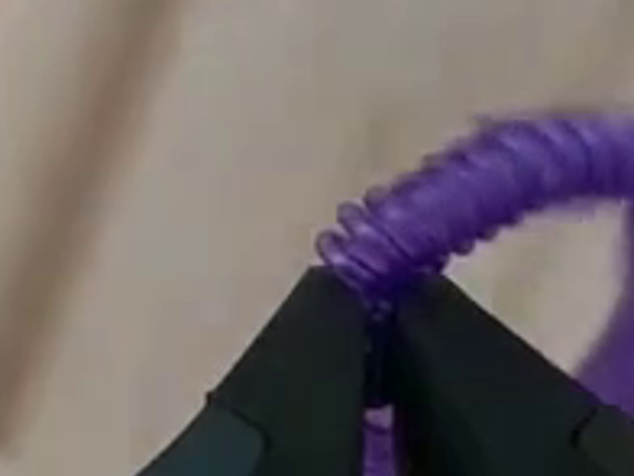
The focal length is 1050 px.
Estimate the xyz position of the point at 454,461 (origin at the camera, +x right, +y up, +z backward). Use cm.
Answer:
(1.0, -1.6, -7.7)

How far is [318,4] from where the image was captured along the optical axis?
0.770 feet

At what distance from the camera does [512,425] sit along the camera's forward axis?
0.242 ft

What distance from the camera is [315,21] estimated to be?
0.23 meters

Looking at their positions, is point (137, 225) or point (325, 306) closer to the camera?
point (325, 306)

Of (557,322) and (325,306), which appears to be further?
(557,322)

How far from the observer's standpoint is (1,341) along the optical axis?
0.25 metres

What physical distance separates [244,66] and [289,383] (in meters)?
0.17

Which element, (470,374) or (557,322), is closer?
(470,374)

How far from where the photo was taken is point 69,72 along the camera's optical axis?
24.0 centimetres

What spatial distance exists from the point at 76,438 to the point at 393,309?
175 mm

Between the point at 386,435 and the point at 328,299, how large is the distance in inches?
0.52

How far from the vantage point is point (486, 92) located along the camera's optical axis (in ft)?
0.78

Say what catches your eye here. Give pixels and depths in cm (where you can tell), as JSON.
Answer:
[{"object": "purple spring keychain", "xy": [545, 182], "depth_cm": 10.9}, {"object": "ring", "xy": [367, 250]}]

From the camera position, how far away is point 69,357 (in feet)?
0.83

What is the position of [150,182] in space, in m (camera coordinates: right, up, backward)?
(-0.039, 0.013, -0.244)

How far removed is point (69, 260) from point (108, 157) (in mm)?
26

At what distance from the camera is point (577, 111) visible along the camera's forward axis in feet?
0.78
